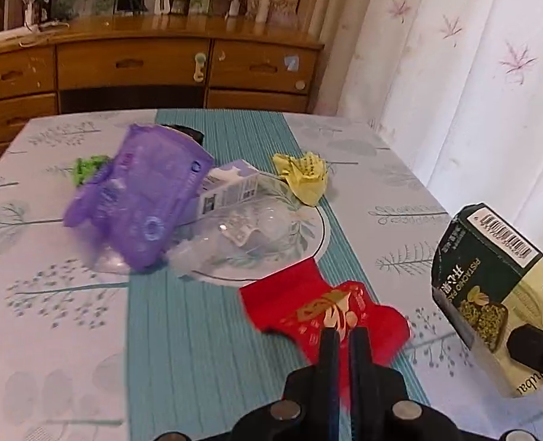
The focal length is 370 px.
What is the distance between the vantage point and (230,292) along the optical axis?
0.319 m

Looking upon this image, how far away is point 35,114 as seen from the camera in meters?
0.977

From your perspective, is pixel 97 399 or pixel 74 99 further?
pixel 74 99

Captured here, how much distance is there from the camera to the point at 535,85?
0.378m

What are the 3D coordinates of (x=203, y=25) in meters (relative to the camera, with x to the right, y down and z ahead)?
(-0.249, -0.643, 1.080)

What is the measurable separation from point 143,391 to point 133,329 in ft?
0.183

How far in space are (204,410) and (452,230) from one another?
7.90 inches

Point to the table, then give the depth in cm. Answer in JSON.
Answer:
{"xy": [42, 380], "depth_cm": 21.9}

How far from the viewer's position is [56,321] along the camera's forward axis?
26.3 centimetres

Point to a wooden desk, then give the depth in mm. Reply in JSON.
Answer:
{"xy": [148, 66], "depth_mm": 993}

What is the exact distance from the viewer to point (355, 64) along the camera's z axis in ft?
2.854

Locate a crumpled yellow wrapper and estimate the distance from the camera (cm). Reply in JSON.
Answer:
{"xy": [305, 176], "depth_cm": 42.6}

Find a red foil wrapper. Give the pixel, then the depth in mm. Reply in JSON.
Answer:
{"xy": [320, 306], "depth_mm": 282}

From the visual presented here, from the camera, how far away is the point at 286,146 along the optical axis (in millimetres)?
560

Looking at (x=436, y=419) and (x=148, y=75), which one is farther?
(x=148, y=75)

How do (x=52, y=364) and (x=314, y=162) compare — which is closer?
(x=52, y=364)

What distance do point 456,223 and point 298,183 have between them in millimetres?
257

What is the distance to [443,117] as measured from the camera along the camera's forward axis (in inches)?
23.06

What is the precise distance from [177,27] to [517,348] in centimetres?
118.8

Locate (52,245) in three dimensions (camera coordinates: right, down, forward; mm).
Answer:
(-228, 21, 329)

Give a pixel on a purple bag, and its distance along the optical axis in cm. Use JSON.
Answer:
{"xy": [137, 196], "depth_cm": 30.9}

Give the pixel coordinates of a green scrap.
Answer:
(89, 170)

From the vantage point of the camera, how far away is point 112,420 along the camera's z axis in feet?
0.687
